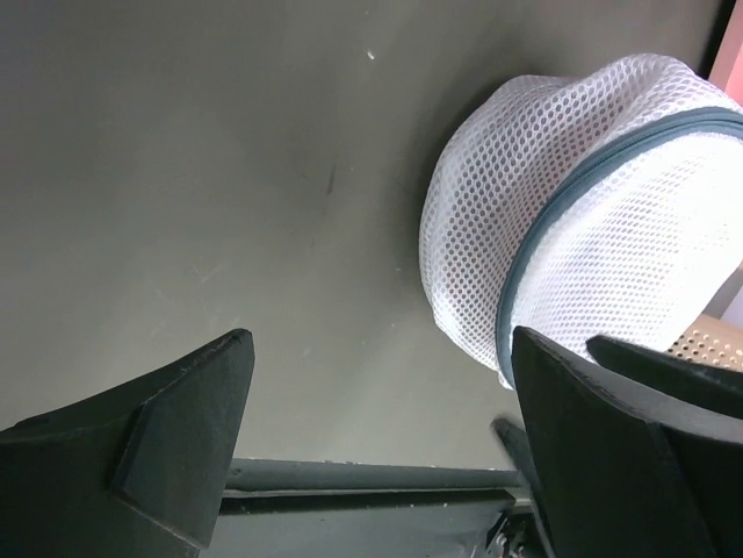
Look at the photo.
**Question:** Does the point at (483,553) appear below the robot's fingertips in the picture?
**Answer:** Yes.

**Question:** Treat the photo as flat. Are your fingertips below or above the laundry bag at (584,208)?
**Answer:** Below.

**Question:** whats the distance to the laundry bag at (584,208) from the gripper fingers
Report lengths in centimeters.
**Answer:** 10.6 cm.

